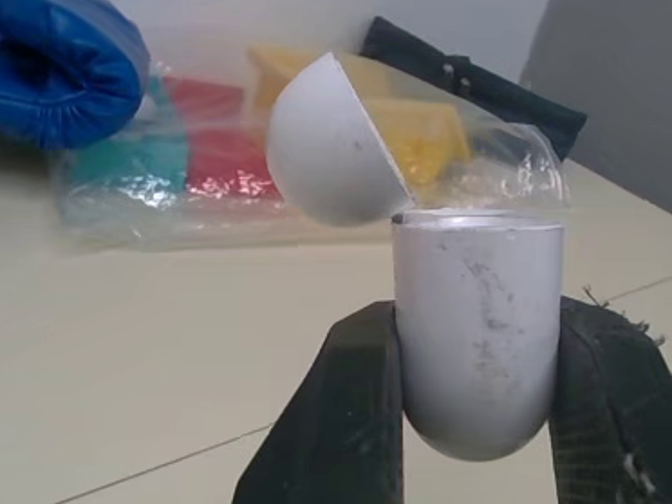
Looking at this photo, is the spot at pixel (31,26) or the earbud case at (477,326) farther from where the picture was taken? the spot at pixel (31,26)
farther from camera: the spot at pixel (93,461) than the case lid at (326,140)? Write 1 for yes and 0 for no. 1
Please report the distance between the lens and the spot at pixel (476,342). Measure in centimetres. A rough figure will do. 8 centimetres
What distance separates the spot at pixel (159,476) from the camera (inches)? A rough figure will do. 11 inches
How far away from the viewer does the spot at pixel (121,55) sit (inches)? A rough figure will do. 18 inches
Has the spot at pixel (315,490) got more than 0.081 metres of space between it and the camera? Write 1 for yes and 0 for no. 0
